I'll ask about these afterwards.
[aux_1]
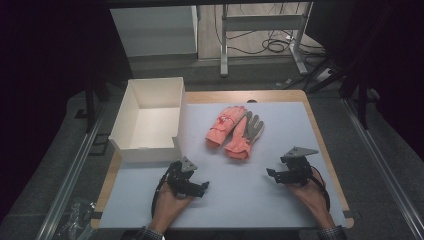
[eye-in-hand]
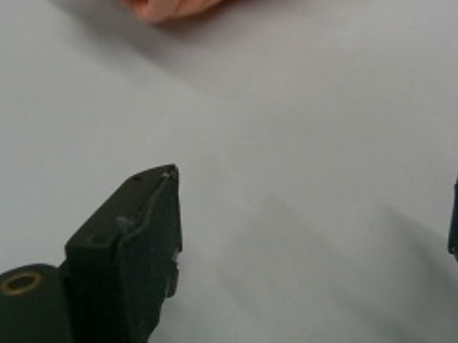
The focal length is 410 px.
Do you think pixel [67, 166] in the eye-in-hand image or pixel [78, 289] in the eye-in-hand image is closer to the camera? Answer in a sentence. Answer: Pixel [78, 289] in the eye-in-hand image is the nearer one.
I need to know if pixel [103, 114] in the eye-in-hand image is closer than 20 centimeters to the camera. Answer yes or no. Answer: Yes.
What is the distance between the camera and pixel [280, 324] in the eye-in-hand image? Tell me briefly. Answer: Somewhere near 11.2 centimeters.
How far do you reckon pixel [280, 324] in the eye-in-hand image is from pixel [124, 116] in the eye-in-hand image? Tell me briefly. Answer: About 9.1 centimeters, straight-line.
